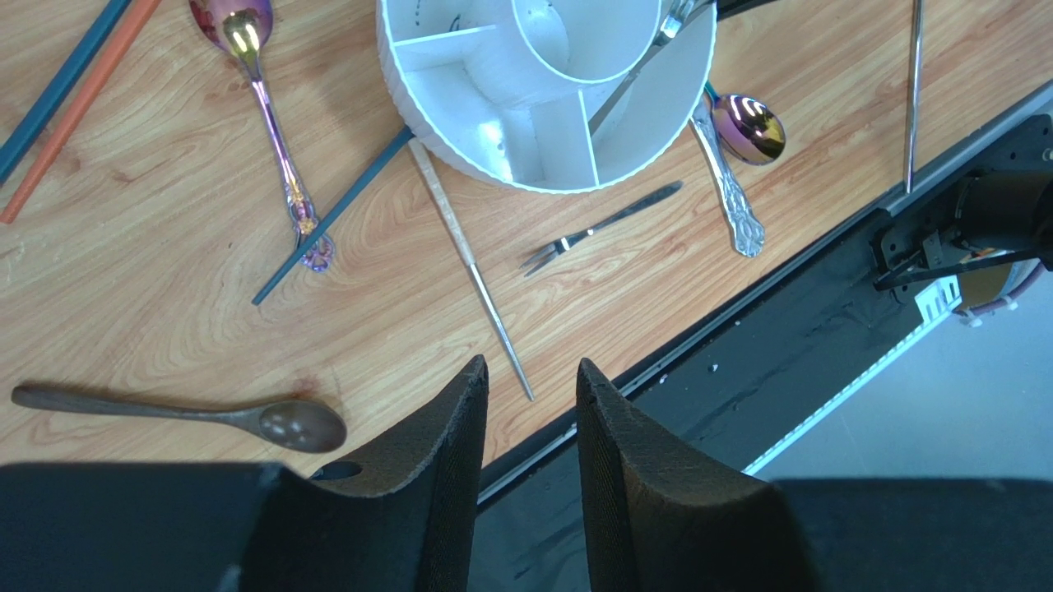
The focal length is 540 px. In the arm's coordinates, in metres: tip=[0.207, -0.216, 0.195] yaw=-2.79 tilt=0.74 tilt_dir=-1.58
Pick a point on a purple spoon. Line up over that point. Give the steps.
Purple spoon: pixel (228, 30)
Where the gripper would land: (437, 273)
Offset right in the picture ≈ -0.101 m
Offset up in the picture ≈ 0.125 m
Picture right, in the arm's axes = (cos(yaw), sin(yaw)) = (cos(-2.79), sin(-2.79)) = (-0.939, -0.344)
Picture up, in the arm's axes = (-sin(yaw), cos(yaw)) = (0.344, -0.939)
Move = offset right × picture right + offset up × picture up = -0.101 × (-0.939, -0.344) + 0.125 × (0.344, -0.939) = (0.138, -0.083) m
Target = tip + move = (0.207, -0.216) + (0.138, -0.083) = (0.345, -0.299) m
Length of the move = √(0.138² + (-0.083)²) = 0.161 m
Lined up already (within 0.02 m)? 0.161 ≥ 0.02, so no
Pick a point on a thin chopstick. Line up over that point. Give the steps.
Thin chopstick: pixel (108, 60)
Where the gripper would land: (437, 273)
Offset right in the picture ≈ -0.154 m
Offset up in the picture ≈ 0.108 m
Picture right, in the arm's axes = (cos(yaw), sin(yaw)) = (cos(-2.79), sin(-2.79)) = (-0.939, -0.344)
Picture up, in the arm's axes = (-sin(yaw), cos(yaw)) = (0.344, -0.939)
Move = offset right × picture right + offset up × picture up = -0.154 × (-0.939, -0.344) + 0.108 × (0.344, -0.939) = (0.182, -0.048) m
Target = tip + move = (0.207, -0.216) + (0.182, -0.048) = (0.389, -0.264) m
Length of the move = √(0.182² + (-0.048)²) = 0.188 m
Lined up already (within 0.02 m)? 0.188 ≥ 0.02, so no
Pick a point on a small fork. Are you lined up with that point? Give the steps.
Small fork: pixel (557, 247)
Where the gripper would land: (437, 273)
Offset right in the picture ≈ 0.075 m
Offset up in the picture ≈ 0.014 m
Picture right, in the arm's axes = (cos(yaw), sin(yaw)) = (cos(-2.79), sin(-2.79)) = (-0.939, -0.344)
Picture up, in the arm's axes = (-sin(yaw), cos(yaw)) = (0.344, -0.939)
Move = offset right × picture right + offset up × picture up = 0.075 × (-0.939, -0.344) + 0.014 × (0.344, -0.939) = (-0.066, -0.039) m
Target = tip + move = (0.207, -0.216) + (-0.066, -0.039) = (0.141, -0.255) m
Length of the move = √((-0.066)² + (-0.039)²) = 0.077 m
Lined up (within 0.02 m)? 0.077 ≥ 0.02, so no
